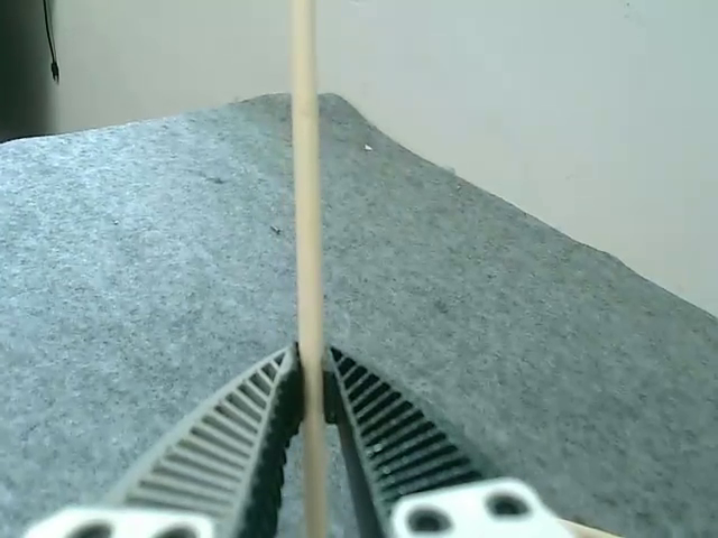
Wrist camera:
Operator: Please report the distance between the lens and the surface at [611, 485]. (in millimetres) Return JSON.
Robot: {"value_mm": 236}
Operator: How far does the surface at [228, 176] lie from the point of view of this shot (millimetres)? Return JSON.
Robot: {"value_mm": 347}
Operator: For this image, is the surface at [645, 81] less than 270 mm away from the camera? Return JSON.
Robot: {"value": false}
